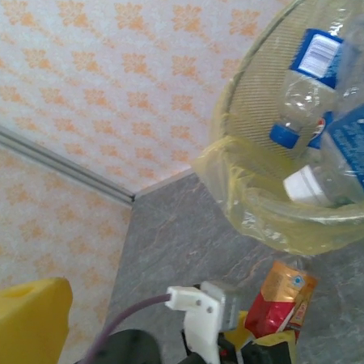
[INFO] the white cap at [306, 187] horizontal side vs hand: right
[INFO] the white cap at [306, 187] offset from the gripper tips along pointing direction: 11.5 cm
